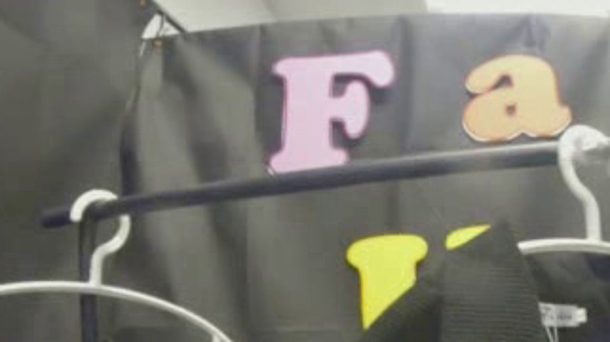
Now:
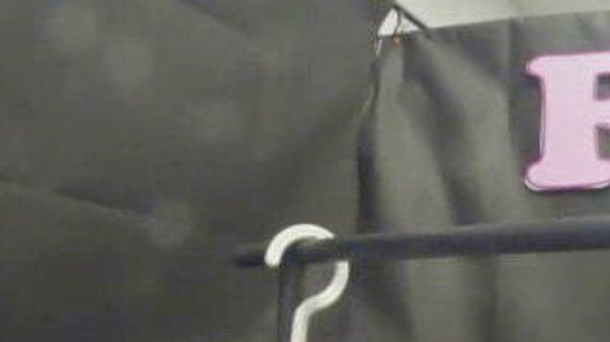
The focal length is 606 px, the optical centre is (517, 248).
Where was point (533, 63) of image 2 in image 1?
[278, 65]
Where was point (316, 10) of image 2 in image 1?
[93, 14]
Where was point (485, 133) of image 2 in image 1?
[233, 127]
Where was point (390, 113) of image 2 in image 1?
[150, 110]
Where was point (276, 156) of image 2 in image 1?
[52, 151]
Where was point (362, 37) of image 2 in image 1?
[129, 40]
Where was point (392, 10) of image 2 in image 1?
[156, 15]
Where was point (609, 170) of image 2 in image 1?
[339, 157]
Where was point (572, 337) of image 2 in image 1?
[314, 302]
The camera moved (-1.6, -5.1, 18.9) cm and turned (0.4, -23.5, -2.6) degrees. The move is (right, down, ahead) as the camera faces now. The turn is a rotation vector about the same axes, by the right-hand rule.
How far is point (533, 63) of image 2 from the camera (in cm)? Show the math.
Match in image 1: (278, 65)
Lens distortion: too large to triangulate
Depth ≈ 130.4 cm
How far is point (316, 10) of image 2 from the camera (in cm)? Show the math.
Match in image 1: (93, 14)
Lens distortion: too large to triangulate
Depth ≈ 121.7 cm
